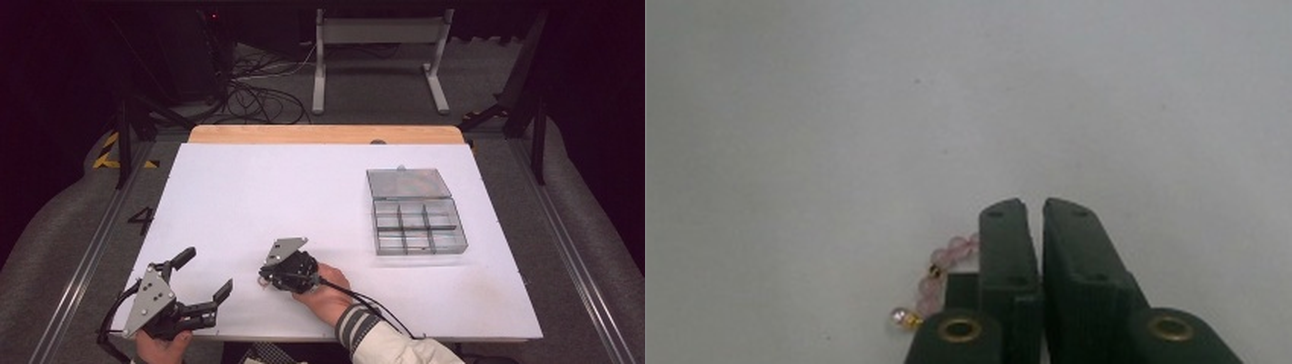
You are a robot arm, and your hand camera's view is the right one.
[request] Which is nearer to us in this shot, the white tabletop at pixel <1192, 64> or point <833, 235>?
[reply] point <833, 235>
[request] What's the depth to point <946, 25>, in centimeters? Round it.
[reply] 17
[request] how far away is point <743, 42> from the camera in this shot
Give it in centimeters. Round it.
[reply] 16
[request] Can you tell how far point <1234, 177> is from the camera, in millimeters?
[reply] 134
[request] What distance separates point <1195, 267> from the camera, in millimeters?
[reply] 118
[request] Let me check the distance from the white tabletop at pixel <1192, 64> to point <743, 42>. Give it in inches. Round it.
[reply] 5
